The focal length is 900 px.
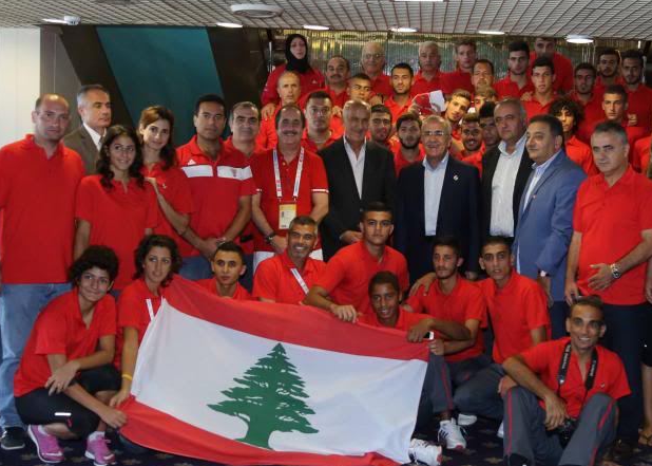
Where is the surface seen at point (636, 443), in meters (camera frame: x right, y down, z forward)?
(1.88, 1.27, 5.28)

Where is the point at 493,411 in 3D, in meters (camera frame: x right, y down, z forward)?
(1.04, 1.11, 5.50)

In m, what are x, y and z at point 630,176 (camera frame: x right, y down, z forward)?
(1.73, -0.32, 4.98)

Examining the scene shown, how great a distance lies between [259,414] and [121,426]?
0.73 metres

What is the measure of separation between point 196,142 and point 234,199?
49 cm

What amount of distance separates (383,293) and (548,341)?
100cm

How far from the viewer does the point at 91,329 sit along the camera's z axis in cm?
508

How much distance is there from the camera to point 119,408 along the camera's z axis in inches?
194

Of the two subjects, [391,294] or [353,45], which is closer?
[391,294]

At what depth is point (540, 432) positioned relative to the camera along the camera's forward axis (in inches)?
183

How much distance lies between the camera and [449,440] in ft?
17.0

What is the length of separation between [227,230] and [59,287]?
1197 mm

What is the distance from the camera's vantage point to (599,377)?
4620 mm

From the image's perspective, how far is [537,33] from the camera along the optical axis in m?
7.64

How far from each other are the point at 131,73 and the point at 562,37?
476 centimetres

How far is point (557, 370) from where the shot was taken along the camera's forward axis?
474cm

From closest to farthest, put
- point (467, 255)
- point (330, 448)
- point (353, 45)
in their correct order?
point (330, 448), point (467, 255), point (353, 45)

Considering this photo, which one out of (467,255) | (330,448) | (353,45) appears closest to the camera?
(330,448)

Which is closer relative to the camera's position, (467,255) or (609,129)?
(609,129)

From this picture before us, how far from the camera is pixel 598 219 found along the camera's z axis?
5.03 meters

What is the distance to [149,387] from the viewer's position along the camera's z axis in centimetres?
500

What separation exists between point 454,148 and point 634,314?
2.35m

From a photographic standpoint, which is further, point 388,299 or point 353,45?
point 353,45
